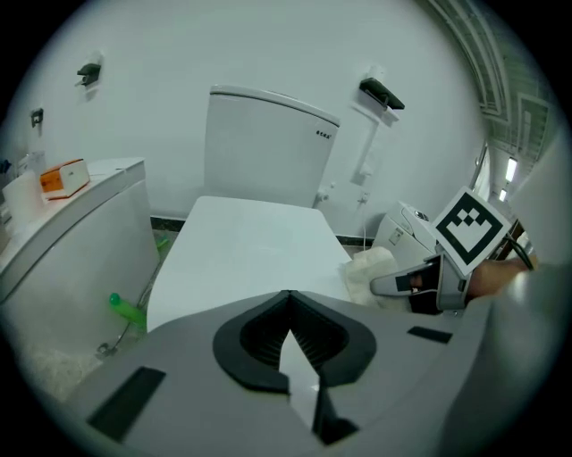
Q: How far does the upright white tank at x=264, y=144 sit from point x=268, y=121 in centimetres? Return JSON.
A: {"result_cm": 5.7}
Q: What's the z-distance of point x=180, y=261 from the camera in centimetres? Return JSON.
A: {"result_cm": 17.5}
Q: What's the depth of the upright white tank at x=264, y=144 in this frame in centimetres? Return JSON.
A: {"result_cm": 31.2}
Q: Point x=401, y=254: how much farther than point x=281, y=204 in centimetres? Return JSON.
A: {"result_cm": 28.9}
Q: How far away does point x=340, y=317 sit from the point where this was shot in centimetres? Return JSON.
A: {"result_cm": 6.4}
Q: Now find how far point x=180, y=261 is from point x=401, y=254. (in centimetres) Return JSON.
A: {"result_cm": 100.3}
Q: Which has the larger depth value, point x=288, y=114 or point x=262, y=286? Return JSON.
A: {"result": "point x=288, y=114"}
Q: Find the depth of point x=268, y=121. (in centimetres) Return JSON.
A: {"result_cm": 28.1}
